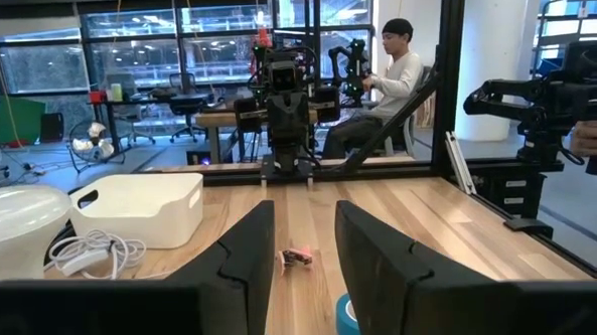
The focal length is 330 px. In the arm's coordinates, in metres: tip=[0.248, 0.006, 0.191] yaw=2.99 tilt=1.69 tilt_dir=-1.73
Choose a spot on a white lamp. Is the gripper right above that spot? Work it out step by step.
White lamp: pixel (9, 219)
Where the gripper would land: below the image
Gap right in the image ≈ -0.200 m
Gap up in the image ≈ 0.106 m
Image right, in the arm's axes = (cos(yaw), sin(yaw)) = (cos(2.99), sin(2.99)) = (-0.989, 0.151)
Image up, in the arm's axes = (-sin(yaw), cos(yaw)) = (-0.151, -0.989)
Move = gap right × image right + gap up × image up = -0.200 × (-0.989, 0.151) + 0.106 × (-0.151, -0.989) = (0.182, -0.135) m
Goal = tip + move = (0.248, 0.006) + (0.182, -0.135) = (0.430, -0.129) m
Distance to move = √(0.182² + (-0.135)²) = 0.227 m
Lined up (within 0.02 m)? 0.227 ≥ 0.02, so no
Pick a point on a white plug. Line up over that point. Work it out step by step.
White plug: pixel (95, 256)
Where the gripper would land: below the image
Gap right in the image ≈ -0.270 m
Gap up in the image ≈ 0.297 m
Image right, in the arm's axes = (cos(yaw), sin(yaw)) = (cos(2.99), sin(2.99)) = (-0.989, 0.151)
Image up, in the arm's axes = (-sin(yaw), cos(yaw)) = (-0.151, -0.989)
Move = gap right × image right + gap up × image up = -0.270 × (-0.989, 0.151) + 0.297 × (-0.151, -0.989) = (0.222, -0.335) m
Goal = tip + move = (0.248, 0.006) + (0.222, -0.335) = (0.470, -0.329) m
Distance to move = √(0.222² + (-0.335)²) = 0.402 m
Already lined up (within 0.02 m)? 0.402 ≥ 0.02, so no
